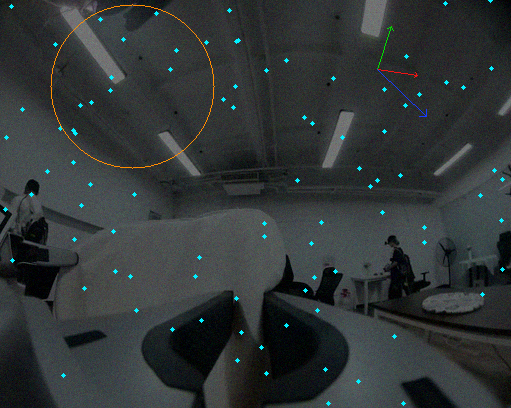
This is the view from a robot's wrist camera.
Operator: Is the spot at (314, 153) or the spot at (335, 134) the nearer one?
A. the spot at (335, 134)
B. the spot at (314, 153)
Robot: A.
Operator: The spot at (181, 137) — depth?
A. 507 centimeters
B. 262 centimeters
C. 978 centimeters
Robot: B.
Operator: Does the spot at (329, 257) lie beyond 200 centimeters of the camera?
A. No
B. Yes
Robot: B.
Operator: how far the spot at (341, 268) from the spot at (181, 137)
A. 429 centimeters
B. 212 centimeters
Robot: A.
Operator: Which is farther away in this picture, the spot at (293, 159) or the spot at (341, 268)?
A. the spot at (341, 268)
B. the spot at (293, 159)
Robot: B.
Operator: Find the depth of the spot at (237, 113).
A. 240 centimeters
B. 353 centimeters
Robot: A.
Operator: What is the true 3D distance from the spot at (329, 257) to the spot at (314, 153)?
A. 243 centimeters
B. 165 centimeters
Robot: A.
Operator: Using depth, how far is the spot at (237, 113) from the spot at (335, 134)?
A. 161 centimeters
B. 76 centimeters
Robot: A.
